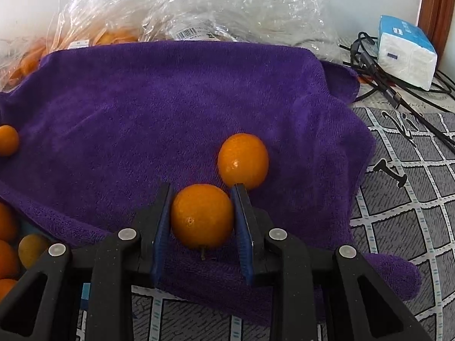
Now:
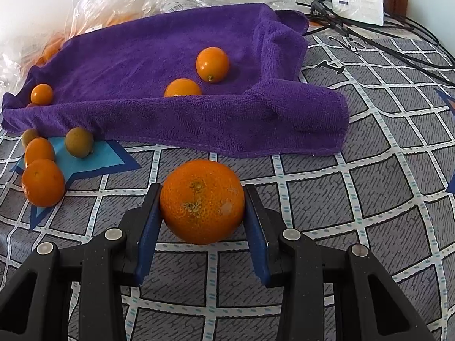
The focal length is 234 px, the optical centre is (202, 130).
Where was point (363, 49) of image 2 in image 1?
[416, 132]
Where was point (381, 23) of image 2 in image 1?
[427, 87]
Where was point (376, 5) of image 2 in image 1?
[428, 67]
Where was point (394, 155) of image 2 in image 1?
[433, 313]
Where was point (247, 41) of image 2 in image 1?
[284, 107]
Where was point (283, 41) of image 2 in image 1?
[350, 142]
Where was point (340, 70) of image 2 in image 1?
[402, 180]
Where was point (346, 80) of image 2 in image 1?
[408, 202]
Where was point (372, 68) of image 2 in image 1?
[428, 169]
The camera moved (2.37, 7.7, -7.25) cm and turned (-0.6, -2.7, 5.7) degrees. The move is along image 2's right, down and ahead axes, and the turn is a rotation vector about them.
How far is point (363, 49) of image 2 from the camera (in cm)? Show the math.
Same point in image 1: (416, 132)
Lens distortion: too large to triangulate
Depth by eye ~ 22.1 cm
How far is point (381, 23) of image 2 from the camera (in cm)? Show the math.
Same point in image 1: (427, 87)
Lens distortion: too large to triangulate
Depth by eye ~ 25.4 cm
